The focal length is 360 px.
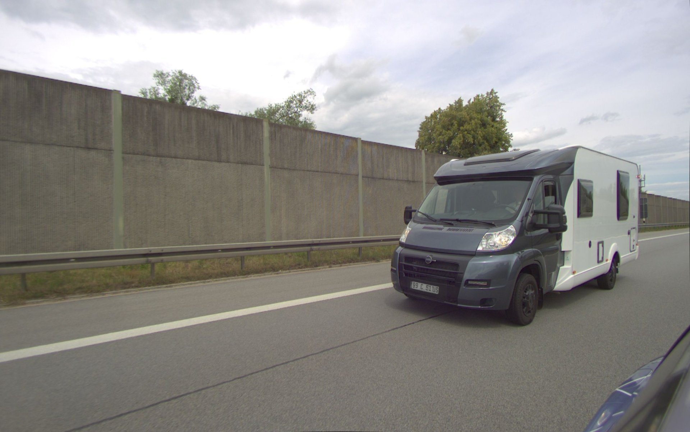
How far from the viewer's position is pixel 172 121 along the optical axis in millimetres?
9395

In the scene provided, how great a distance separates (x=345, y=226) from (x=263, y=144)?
4174 mm

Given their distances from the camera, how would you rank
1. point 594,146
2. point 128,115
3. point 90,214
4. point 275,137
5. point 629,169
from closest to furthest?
point 594,146 → point 629,169 → point 90,214 → point 128,115 → point 275,137

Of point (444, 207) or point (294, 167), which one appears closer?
point (444, 207)

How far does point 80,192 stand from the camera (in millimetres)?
8046

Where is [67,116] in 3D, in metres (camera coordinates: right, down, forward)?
(-6.09, -2.05, 7.95)

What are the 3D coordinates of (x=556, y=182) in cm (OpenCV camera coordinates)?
(350, -46, 577)

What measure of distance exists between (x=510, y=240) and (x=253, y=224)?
7657 millimetres

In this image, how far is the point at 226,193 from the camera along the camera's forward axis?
33.7ft

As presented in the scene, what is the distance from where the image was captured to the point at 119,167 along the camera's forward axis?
856 centimetres

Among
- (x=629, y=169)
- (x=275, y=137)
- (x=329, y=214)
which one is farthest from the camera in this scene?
(x=329, y=214)

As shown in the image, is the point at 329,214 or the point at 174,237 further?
the point at 329,214

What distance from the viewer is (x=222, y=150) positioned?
1022 centimetres

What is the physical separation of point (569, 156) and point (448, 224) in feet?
6.80

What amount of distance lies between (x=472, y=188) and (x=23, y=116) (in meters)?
9.40

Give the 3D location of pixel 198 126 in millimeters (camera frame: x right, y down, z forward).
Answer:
(-3908, -2256, 9811)

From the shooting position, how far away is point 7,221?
727 cm

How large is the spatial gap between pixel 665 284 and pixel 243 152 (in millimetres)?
10669

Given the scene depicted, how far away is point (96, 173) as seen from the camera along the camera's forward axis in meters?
8.27

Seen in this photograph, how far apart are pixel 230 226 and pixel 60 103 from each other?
4.73 m

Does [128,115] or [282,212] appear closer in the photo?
[128,115]

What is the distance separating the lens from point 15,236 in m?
7.34

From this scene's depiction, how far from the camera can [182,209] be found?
9.45m
